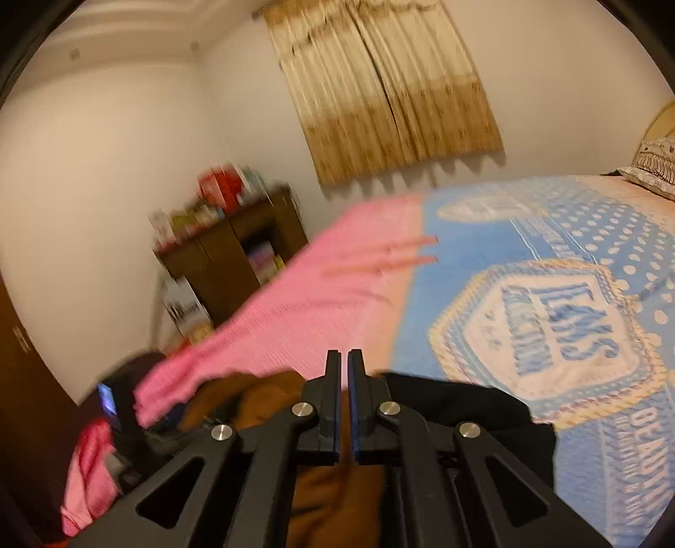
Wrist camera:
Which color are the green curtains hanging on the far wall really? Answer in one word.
Beige
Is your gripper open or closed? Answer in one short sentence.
My gripper is nearly closed, with only a narrow gap between its fingertips.
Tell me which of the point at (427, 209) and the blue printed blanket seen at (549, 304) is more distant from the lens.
The point at (427, 209) is the farther one.
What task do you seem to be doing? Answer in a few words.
Handling clothes on a bed
